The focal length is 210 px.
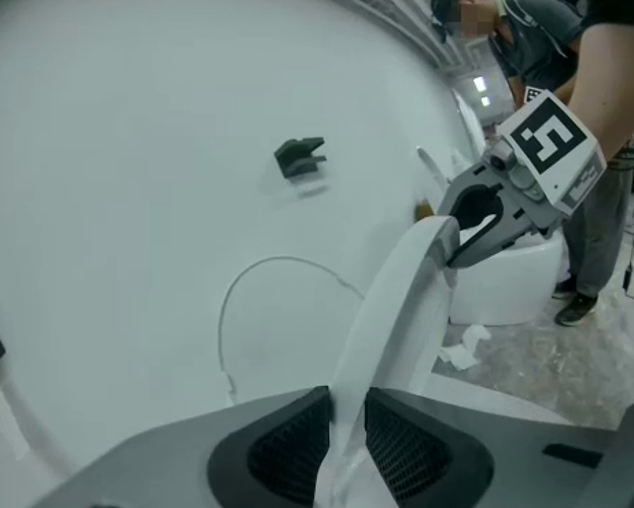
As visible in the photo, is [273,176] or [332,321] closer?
[332,321]

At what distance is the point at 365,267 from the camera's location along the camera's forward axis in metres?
0.964

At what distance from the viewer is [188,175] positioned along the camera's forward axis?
0.575 m

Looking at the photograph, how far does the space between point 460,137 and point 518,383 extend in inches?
144.52

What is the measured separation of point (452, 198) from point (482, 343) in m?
1.019

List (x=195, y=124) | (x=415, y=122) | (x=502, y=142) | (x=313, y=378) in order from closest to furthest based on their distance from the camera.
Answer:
(x=502, y=142) < (x=313, y=378) < (x=195, y=124) < (x=415, y=122)

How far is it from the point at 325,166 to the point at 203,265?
2.073 feet

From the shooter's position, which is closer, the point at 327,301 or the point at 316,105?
the point at 327,301

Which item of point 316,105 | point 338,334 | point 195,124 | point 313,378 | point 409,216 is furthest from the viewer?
point 409,216

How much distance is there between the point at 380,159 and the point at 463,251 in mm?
1134

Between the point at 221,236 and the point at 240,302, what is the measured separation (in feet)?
1.137

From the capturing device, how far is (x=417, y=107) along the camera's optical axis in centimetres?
172.9

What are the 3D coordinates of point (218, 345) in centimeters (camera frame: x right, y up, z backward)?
(-15.4, -13.4, -28.7)

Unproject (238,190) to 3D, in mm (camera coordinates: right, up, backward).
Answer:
(-253, 207, -660)

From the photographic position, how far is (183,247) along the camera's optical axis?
1.785ft

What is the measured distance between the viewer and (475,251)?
184 millimetres

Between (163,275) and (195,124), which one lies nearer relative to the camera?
(163,275)

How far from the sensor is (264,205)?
707 millimetres

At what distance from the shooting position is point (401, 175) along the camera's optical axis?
1.288m

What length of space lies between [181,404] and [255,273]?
1.577 feet

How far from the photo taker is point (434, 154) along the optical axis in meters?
1.768

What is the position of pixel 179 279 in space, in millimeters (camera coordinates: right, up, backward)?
(-379, -58, -525)

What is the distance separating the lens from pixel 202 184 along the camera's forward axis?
597 mm
